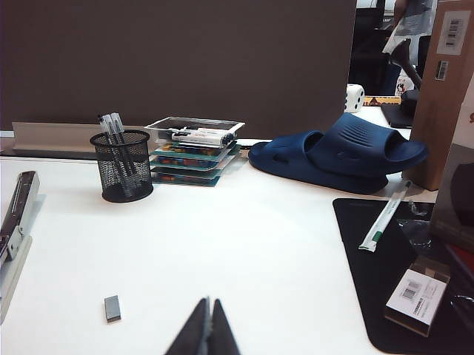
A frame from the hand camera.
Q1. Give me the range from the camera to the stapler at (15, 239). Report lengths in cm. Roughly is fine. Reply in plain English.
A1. The stapler at (15, 239) sits about 42 centimeters away.

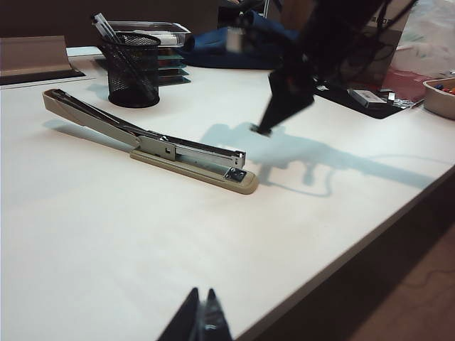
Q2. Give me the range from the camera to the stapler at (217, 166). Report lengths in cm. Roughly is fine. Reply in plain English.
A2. The stapler at (217, 166) sits about 39 centimeters away.

